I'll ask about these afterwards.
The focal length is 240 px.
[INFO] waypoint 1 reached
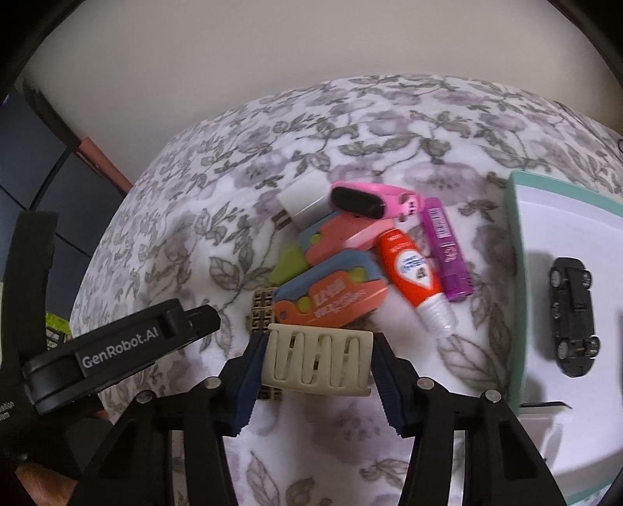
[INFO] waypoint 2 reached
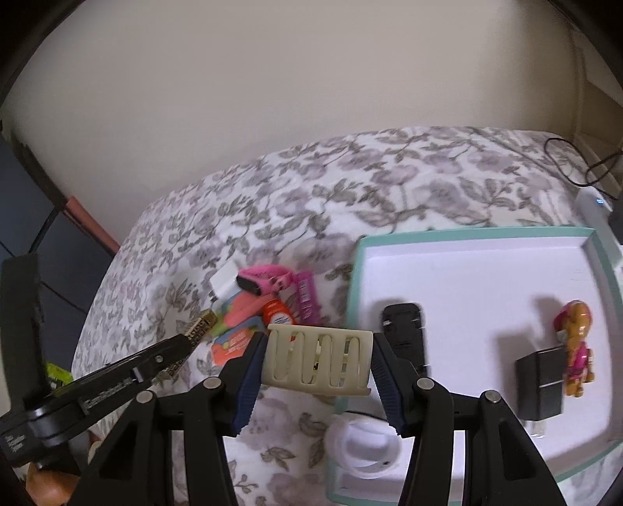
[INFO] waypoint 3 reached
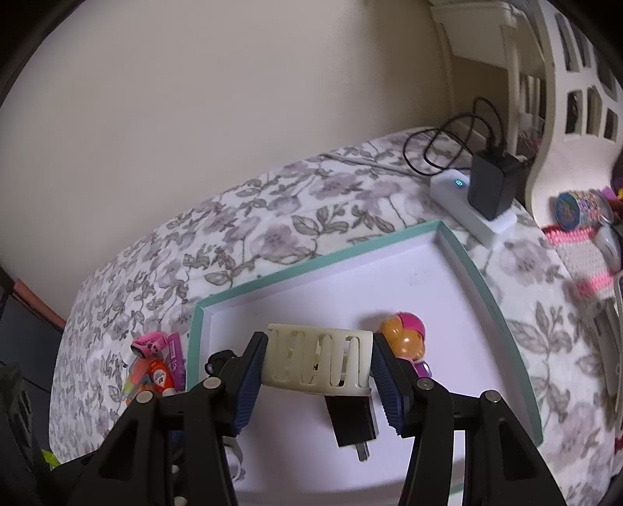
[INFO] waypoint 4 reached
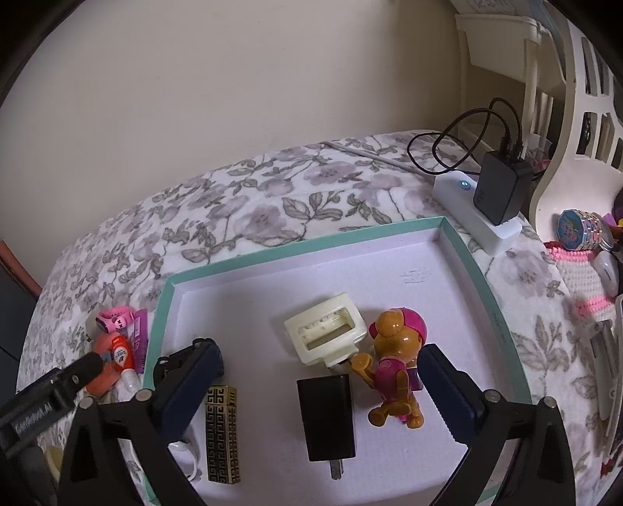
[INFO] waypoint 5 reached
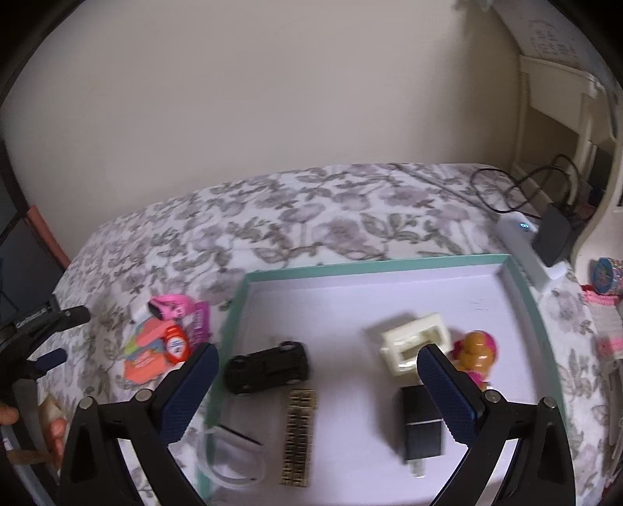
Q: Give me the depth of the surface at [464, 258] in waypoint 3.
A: 193 millimeters.
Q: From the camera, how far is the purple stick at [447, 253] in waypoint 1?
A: 141 millimeters.
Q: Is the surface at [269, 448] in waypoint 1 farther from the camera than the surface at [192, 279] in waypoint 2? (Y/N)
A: N.
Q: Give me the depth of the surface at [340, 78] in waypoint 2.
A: 345 millimeters.
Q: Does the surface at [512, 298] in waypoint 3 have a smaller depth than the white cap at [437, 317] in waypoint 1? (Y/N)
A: N.
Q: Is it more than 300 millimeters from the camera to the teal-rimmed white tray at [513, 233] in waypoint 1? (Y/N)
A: N.
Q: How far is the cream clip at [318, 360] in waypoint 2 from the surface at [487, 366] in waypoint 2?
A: 150 millimeters.
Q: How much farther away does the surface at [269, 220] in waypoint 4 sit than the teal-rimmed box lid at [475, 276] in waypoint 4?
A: 121 millimeters.
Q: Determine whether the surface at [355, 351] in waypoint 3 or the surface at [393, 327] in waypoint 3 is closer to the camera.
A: The surface at [355, 351] in waypoint 3.
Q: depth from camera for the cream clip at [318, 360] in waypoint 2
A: 104 millimeters.
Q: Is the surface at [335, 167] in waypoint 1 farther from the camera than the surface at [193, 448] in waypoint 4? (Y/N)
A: Y.
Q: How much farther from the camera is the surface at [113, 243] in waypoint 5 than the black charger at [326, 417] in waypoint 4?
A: 362 millimeters.
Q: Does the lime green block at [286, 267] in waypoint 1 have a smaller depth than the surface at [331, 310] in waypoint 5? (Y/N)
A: Y.
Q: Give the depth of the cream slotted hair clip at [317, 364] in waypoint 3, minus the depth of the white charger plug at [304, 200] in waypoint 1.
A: -79 millimeters.
